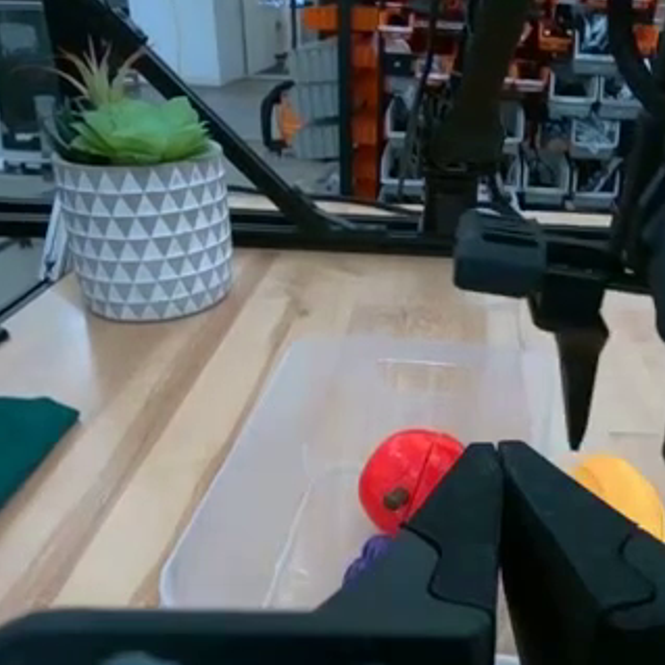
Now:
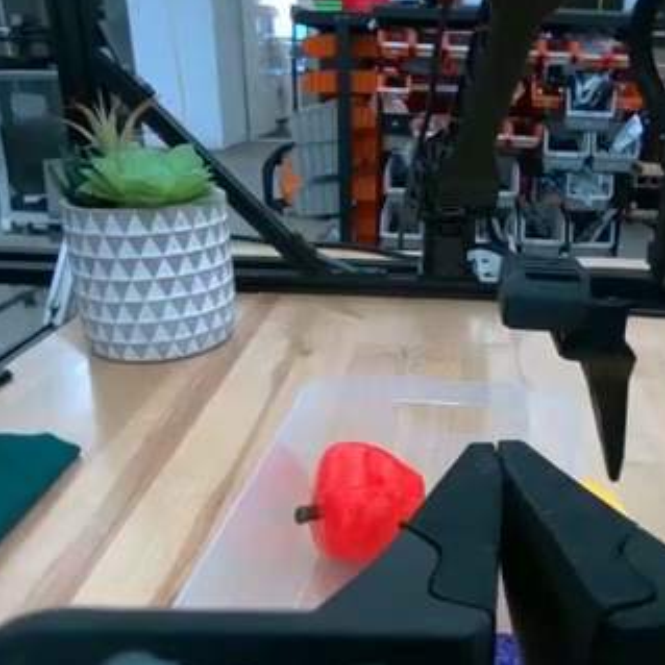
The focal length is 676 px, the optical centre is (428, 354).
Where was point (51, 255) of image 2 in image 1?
[44, 207]
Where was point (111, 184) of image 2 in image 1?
[104, 140]
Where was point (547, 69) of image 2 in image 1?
[555, 9]
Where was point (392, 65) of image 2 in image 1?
[395, 1]
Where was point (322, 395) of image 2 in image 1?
[320, 358]
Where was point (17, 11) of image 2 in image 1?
out of view
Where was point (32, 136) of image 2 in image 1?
[22, 71]
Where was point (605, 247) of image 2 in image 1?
[609, 197]
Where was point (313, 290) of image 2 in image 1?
[312, 247]
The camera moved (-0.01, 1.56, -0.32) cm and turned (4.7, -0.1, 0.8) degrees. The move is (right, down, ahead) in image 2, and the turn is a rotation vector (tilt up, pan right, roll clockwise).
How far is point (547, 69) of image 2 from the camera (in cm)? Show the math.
Same point in image 1: (555, 9)
Lens distortion: small
Without the rotation = (555, 9) rotated by (-4.7, 0.1, -0.8) degrees = (547, 74)
Parallax in y = 74 - 69 = 5 px, too small to triangulate
Estimated depth ≈ 221.1 cm
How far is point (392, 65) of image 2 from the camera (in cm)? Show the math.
Same point in image 1: (395, 1)
Lens distortion: small
Without the rotation = (395, 1) rotated by (-4.7, 0.1, -0.8) degrees = (393, 69)
Parallax in y = 69 - 65 = 4 px, too small to triangulate
Estimated depth ≈ 242.6 cm
